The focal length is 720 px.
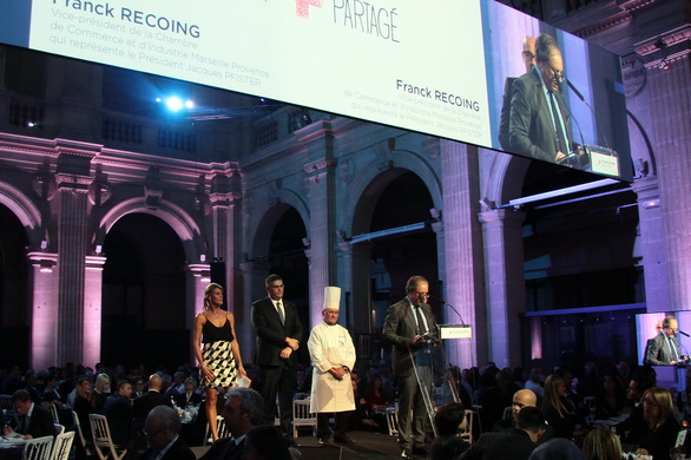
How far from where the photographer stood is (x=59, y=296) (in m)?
16.2

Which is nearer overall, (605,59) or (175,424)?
(175,424)

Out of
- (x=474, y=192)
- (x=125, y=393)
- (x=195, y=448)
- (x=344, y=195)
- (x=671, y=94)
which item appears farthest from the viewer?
(x=344, y=195)

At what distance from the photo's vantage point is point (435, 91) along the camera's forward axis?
21.1ft

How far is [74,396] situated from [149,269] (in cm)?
1150

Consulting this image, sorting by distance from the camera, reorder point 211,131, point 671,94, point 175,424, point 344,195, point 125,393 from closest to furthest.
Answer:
point 175,424 < point 125,393 < point 671,94 < point 344,195 < point 211,131

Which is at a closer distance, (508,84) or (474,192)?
(508,84)

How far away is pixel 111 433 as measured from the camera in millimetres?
7635

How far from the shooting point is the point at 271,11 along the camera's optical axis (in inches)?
213

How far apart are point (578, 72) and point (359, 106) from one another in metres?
3.67

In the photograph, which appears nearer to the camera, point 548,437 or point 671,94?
point 548,437

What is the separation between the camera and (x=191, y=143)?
750 inches

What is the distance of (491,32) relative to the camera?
7165mm

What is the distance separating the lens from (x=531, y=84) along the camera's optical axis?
7482 mm

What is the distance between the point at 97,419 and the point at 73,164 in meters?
10.4

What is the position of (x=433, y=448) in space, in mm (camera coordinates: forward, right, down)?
(3947, 478, 1195)

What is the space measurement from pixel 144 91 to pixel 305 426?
12.1 meters

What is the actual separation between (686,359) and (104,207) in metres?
13.3

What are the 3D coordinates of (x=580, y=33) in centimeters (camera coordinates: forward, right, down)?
(1145, 369, -309)

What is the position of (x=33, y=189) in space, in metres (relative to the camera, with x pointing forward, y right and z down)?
(16.57, -7.33, -0.96)

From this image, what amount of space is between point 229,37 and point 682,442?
4296 millimetres

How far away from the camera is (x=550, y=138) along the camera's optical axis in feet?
24.7

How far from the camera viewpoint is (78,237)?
16.6m
